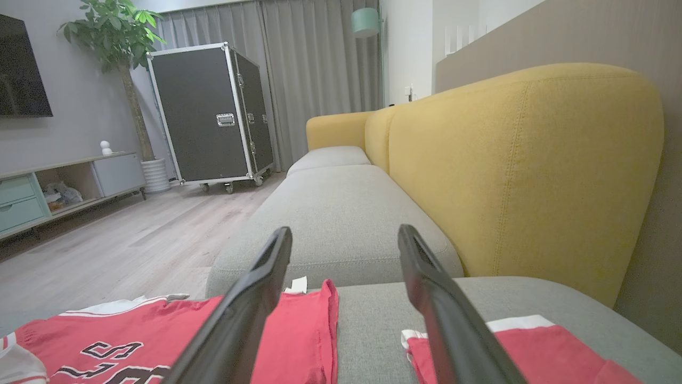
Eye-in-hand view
### Tell me how far into the scene the spot at pixel <283, 176> sits, measured from the camera.
Options: 4.85m | 3.23m
3.23m

### Distance, the spot at pixel <65, 39> to the spot at pixel <512, 329>?
Options: 3.63m | 0.89m | 1.80m | 0.44m
3.63m

### What's the z-distance of the spot at pixel <65, 39> from the camera?
Options: 2.16m | 3.65m
2.16m

